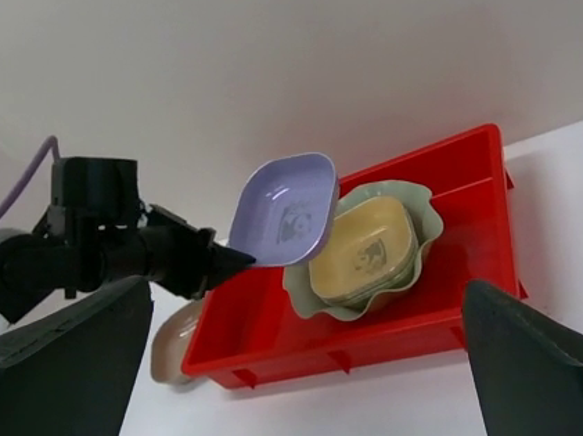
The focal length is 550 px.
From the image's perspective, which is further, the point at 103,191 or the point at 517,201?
the point at 517,201

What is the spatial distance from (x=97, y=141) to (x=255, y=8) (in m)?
0.390

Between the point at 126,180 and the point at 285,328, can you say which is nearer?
the point at 126,180

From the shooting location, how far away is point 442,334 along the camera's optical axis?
21.45 inches

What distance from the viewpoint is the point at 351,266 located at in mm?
714

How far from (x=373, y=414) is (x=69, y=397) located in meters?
0.521

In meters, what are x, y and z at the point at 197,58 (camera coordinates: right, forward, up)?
(-0.129, 0.760, 0.220)

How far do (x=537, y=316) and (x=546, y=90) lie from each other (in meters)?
0.655

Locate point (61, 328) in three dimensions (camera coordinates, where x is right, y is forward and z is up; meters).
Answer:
(-0.044, 0.106, -0.021)

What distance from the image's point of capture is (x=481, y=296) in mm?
130

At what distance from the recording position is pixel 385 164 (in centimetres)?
75.1

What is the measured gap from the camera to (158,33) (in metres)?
0.746

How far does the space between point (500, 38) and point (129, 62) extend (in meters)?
0.506

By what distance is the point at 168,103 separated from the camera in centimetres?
82.9

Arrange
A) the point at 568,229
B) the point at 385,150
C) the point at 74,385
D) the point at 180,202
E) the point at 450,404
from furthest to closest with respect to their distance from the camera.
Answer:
the point at 180,202 → the point at 385,150 → the point at 568,229 → the point at 450,404 → the point at 74,385

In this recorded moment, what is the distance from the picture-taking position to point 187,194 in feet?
3.184

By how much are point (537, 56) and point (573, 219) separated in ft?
0.679

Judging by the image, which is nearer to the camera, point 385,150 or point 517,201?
point 517,201

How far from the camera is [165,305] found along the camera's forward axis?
100.2 centimetres

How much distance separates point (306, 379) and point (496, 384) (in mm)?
577

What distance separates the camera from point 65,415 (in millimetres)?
104

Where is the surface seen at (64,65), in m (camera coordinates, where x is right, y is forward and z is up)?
(-0.335, 0.823, 0.225)

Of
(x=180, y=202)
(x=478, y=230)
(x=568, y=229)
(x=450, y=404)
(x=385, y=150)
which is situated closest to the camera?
(x=450, y=404)
